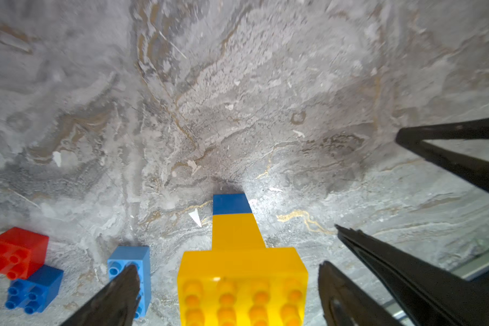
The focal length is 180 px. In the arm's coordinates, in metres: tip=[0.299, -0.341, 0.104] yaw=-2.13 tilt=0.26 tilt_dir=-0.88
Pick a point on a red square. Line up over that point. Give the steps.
Red square: pixel (16, 253)
Where the gripper would land: (228, 270)
Error right in the picture ≈ -0.179 m
Error up in the picture ≈ -0.033 m (measured in the arm's xy plane; from this camera angle, the point appears above the landing spot)
Picture right, in the arm's axes = (cos(yaw), sin(yaw)) = (cos(-2.13), sin(-2.13)) = (-0.531, -0.848)
Picture up, in the arm's axes = (-sin(yaw), cos(yaw)) = (0.848, -0.531)
Move = error right × picture right + error up × picture up = -0.179 × (-0.531, -0.848) + (-0.033) × (0.848, -0.531) = (0.067, 0.169) m
Goal = tip + move = (0.299, -0.341) + (0.067, 0.169) = (0.366, -0.172) m
Distance to move = √(0.067² + 0.169²) = 0.182 m
Already lined up (within 0.02 m)? 0.182 ≥ 0.02, so no
